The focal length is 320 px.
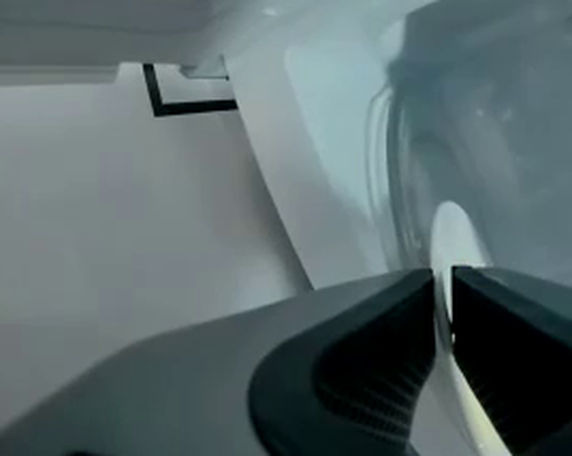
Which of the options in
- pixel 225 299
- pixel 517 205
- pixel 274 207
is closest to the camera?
pixel 225 299

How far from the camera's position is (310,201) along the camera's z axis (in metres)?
0.13

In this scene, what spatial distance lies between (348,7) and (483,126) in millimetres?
264

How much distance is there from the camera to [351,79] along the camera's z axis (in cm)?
14.6

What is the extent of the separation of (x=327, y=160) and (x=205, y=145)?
58 millimetres

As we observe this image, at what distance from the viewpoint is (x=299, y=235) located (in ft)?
0.46

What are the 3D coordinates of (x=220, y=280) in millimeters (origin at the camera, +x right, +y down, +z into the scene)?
(-27, 21, 148)

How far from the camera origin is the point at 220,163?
0.514 ft

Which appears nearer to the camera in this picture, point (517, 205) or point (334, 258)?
point (334, 258)

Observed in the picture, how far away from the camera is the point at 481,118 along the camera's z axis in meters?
0.28

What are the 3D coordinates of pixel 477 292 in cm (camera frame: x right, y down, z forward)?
(5.1, 2.2, 8.3)

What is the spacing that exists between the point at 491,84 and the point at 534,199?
0.450 feet

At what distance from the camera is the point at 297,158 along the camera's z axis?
0.424ft

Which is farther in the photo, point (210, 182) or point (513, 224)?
point (513, 224)

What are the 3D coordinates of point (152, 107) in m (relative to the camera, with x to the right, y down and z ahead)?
(-0.056, -0.044, 0.134)

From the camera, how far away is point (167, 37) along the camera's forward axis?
95 millimetres

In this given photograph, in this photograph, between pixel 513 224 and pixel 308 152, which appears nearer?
pixel 308 152

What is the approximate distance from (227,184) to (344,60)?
7.9 cm

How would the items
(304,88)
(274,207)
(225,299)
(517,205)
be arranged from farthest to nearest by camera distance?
(517,205)
(274,207)
(225,299)
(304,88)

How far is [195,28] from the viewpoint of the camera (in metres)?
0.09

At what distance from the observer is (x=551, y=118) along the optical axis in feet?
0.76

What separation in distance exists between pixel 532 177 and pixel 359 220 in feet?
0.85

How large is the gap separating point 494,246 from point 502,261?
0.82 inches
